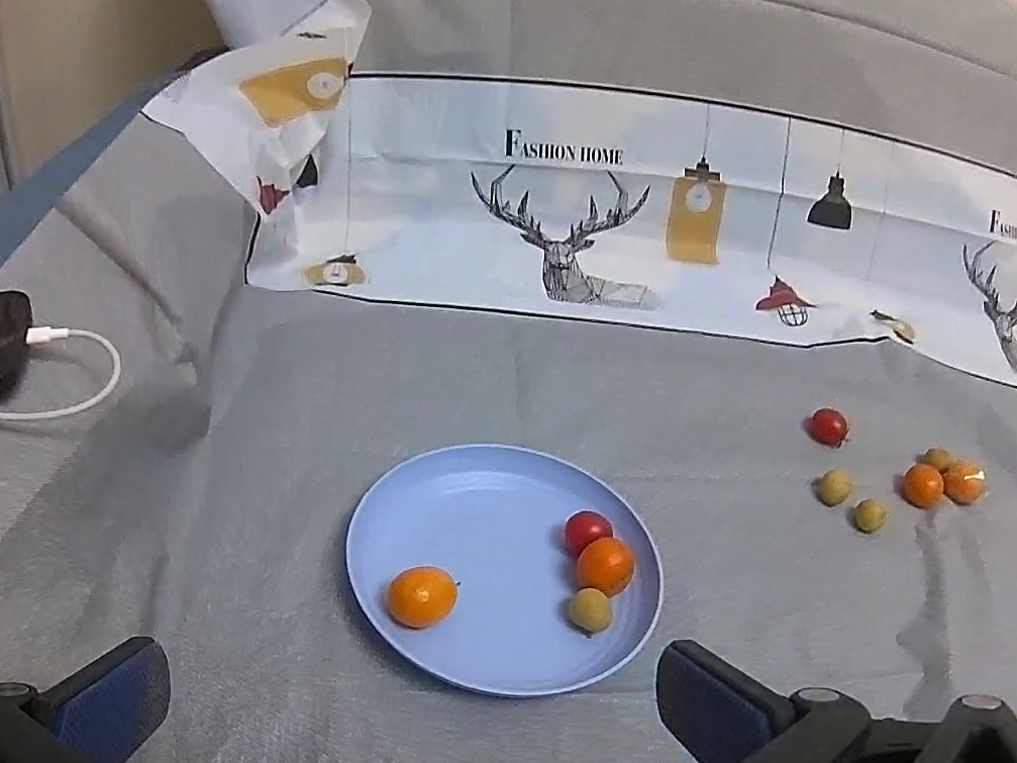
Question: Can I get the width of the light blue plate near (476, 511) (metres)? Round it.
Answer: 0.19 m

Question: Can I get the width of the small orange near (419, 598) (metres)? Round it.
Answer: 0.04 m

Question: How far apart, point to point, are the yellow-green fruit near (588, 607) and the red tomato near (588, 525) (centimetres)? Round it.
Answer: 6 cm

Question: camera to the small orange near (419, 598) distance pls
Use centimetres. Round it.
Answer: 42 cm

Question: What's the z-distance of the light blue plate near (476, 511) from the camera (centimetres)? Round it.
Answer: 50 cm

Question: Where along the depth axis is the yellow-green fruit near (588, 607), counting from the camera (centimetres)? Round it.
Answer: 43 cm

